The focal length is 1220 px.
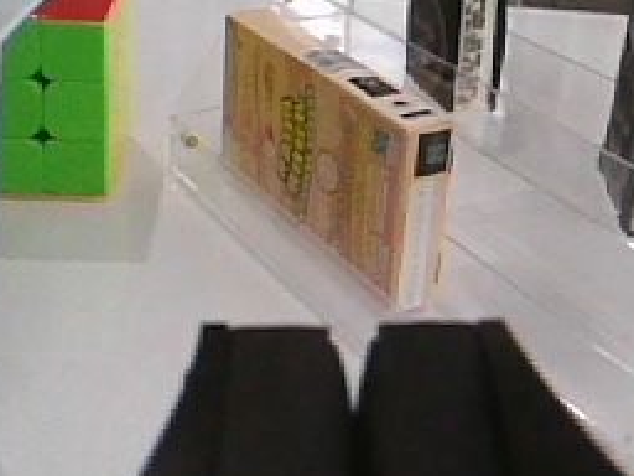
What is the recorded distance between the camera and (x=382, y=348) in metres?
0.112

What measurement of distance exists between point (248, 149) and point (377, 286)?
0.115 m

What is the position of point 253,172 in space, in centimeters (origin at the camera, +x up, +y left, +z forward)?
(3.1, 3.0, 58.7)

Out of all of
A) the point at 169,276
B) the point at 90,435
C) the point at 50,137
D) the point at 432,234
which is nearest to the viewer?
the point at 90,435

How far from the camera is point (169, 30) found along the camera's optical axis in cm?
80.6

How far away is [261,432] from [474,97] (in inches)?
16.13

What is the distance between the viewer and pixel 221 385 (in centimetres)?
10.5

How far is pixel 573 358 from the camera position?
19.49 inches

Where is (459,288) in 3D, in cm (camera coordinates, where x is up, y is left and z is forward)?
(-2.2, -6.2, 53.5)

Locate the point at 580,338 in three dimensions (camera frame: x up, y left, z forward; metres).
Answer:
(-0.040, -0.108, 0.508)

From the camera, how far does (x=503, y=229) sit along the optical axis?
586mm

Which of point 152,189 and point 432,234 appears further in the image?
point 152,189

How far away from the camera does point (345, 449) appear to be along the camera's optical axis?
0.322ft

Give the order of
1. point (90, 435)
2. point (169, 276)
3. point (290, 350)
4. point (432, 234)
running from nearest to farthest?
1. point (290, 350)
2. point (90, 435)
3. point (432, 234)
4. point (169, 276)

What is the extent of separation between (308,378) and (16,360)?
0.386 metres

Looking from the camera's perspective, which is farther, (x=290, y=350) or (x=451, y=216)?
(x=451, y=216)

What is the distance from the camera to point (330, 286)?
0.528 m

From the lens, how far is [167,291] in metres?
0.523

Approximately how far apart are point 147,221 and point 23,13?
0.264 metres

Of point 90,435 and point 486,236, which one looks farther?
point 486,236

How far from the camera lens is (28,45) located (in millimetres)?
547

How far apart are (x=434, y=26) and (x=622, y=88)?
0.102 meters

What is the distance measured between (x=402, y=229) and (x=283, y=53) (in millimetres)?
108
